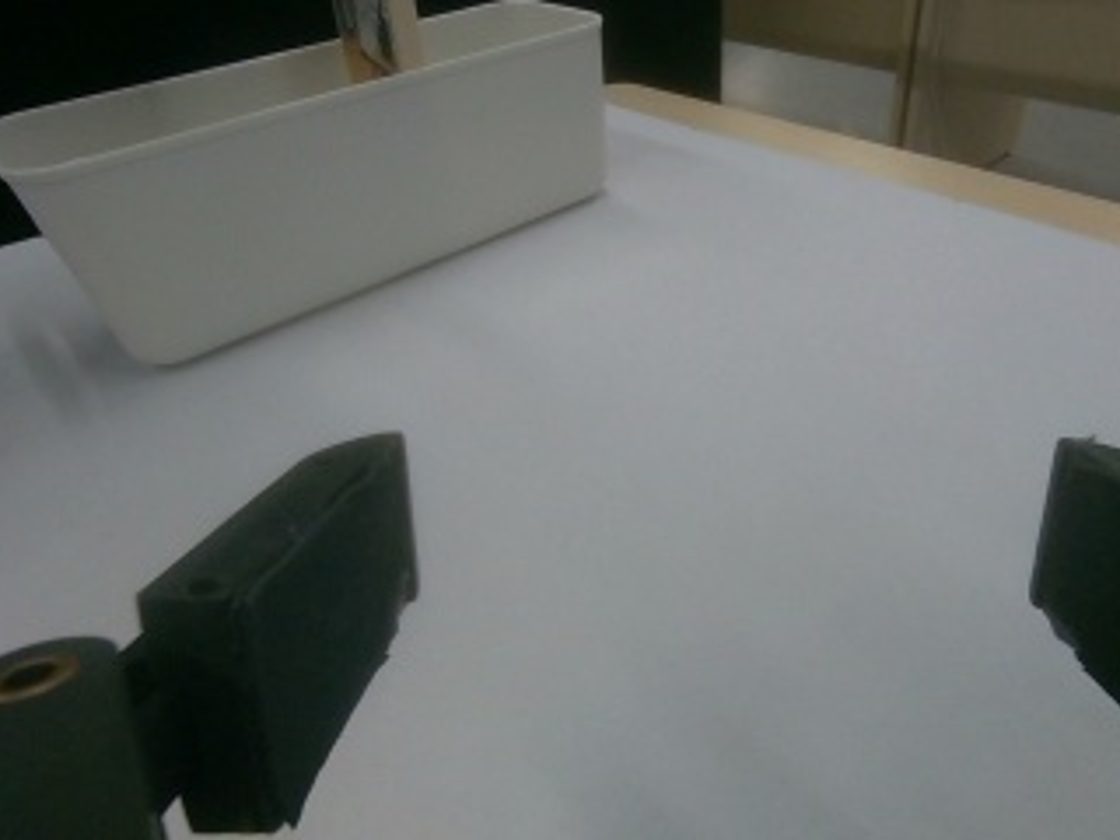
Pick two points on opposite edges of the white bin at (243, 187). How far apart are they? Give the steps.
Real span ≈ 25.5 cm
Opposite edges: (53, 247), (599, 121)
Apparent span = √((599 - 53)² + (247 - 121)²) = 560 px
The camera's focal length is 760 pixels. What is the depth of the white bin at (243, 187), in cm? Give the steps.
Depth = focal length · real span / apparent span = 760 · 25.5 / 560 = 34.6 cm
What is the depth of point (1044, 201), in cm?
45.6
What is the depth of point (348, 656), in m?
0.078
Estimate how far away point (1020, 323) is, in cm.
32.2
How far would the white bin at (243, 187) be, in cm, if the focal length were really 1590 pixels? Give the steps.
Depth = focal length · real span / apparent span = 1590 · 25.5 / 560 = 72.4 cm
